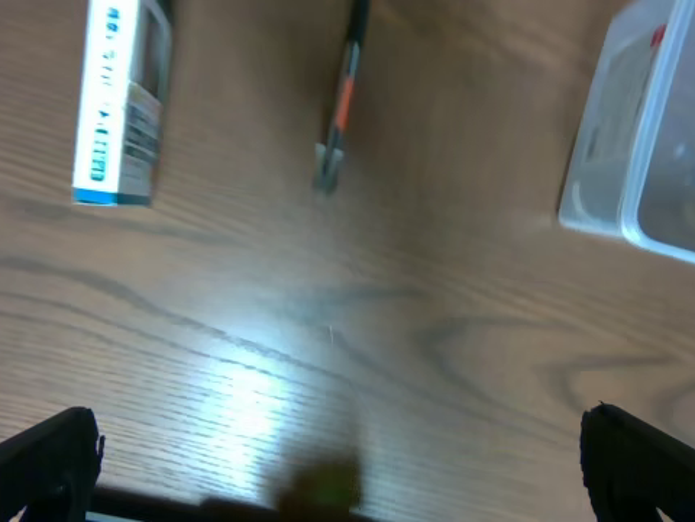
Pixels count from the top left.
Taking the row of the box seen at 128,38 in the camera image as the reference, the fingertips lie below it.
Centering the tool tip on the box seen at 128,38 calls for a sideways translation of 120 millimetres to the left.
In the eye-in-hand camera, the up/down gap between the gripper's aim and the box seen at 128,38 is 70 millimetres up.
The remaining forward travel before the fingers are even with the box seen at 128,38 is 206 millimetres.
